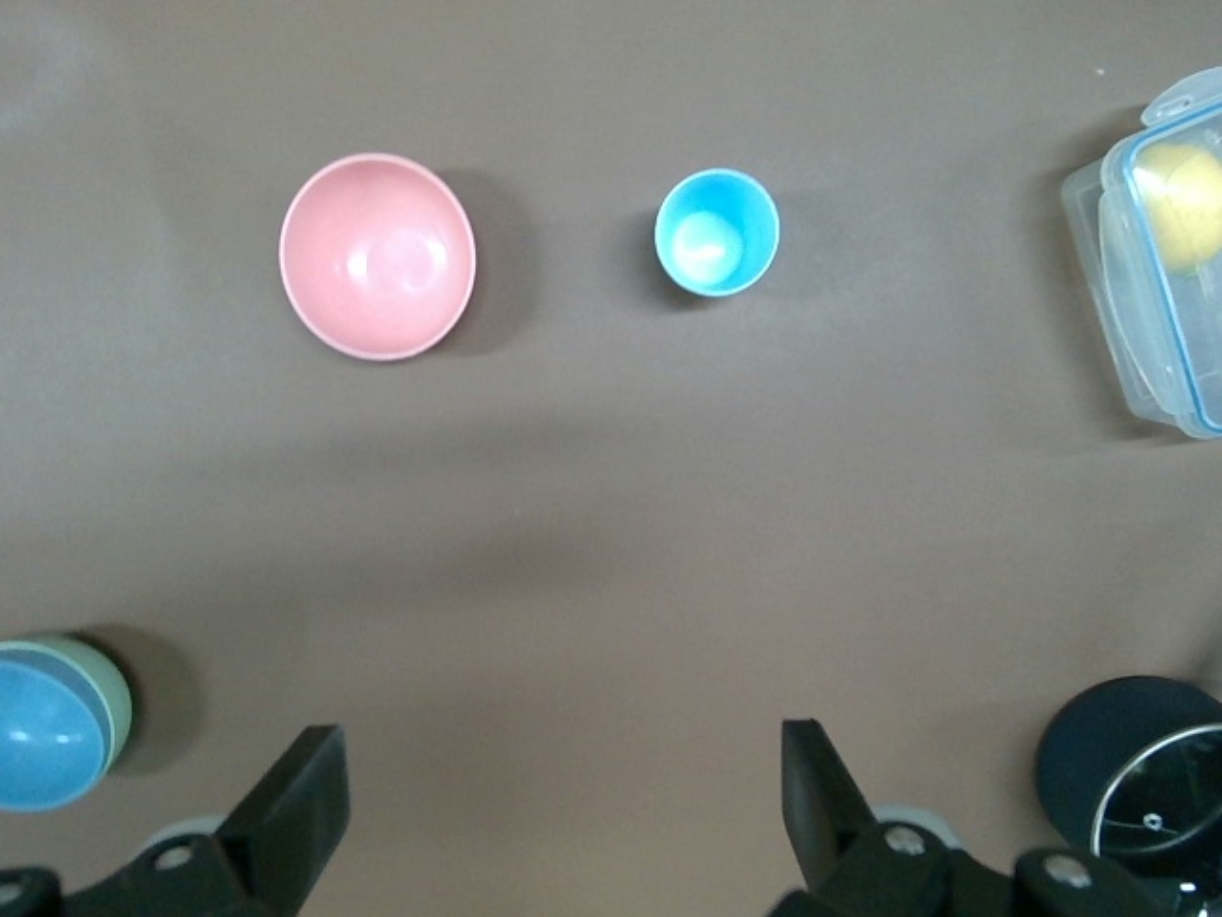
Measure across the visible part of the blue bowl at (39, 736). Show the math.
Real size ≈ 11.4 cm
Opposite edges: (55, 661), (55, 807)
Size in the image = 807 - 661 = 146 px
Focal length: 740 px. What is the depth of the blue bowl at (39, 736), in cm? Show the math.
Depth = focal length × real size / size in the image = 740 × 11.4 / 146 = 57.8 cm
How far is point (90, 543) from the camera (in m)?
0.595
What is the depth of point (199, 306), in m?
0.560
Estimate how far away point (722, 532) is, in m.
0.570
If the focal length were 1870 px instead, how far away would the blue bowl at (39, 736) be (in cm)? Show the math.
Depth = focal length × real size / size in the image = 1870 × 11.4 / 146 = 146.0 cm
